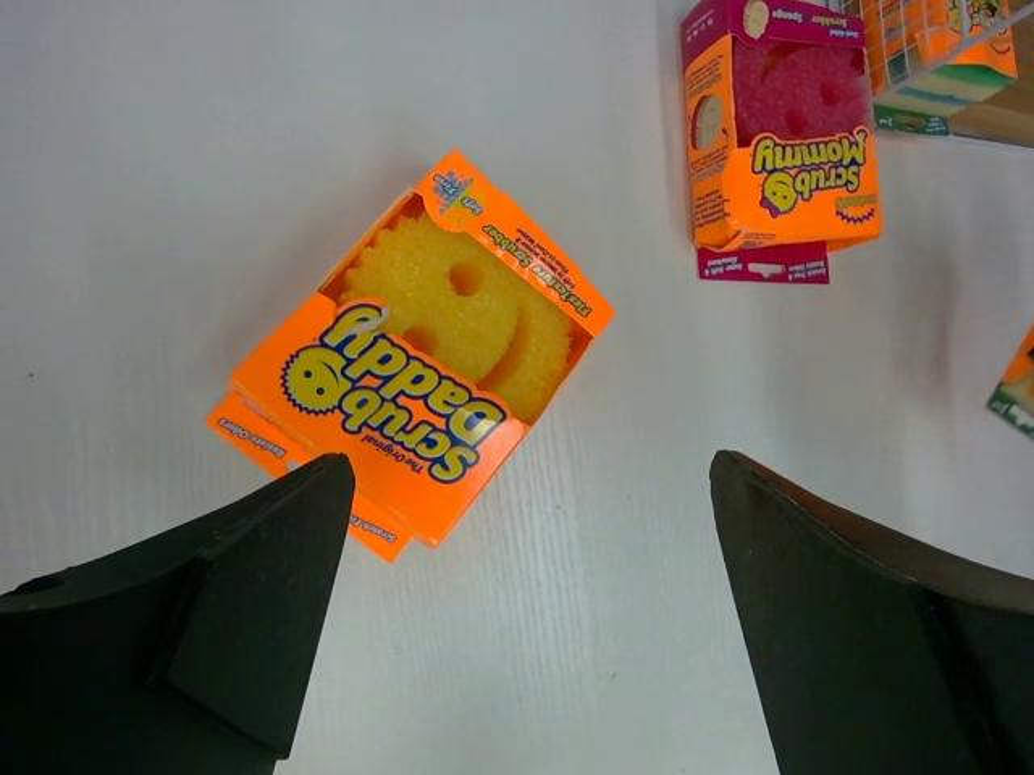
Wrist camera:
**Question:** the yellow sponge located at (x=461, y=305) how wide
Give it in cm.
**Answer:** About 5.1 cm.

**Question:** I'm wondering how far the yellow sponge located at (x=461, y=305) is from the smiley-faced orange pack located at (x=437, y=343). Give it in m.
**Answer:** About 0.019 m.

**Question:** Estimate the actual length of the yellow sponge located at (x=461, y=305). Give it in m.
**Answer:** About 0.096 m.

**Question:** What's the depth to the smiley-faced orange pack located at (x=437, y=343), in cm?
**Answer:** About 26.1 cm.

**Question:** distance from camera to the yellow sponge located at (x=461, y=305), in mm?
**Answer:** About 266 mm.

